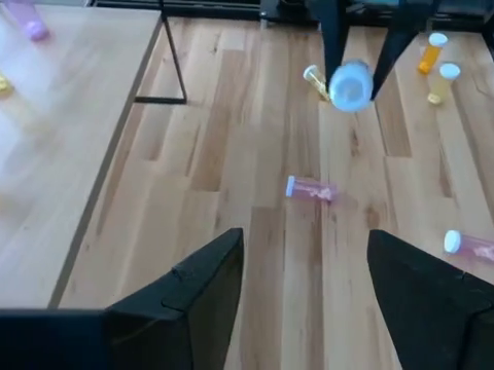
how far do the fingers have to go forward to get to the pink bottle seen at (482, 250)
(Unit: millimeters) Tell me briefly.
Close to 252 millimetres.
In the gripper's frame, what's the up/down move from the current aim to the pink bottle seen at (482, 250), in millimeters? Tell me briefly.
151 millimetres down in the tool frame.
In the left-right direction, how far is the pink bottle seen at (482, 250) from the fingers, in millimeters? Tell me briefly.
229 millimetres to the right, more or less.
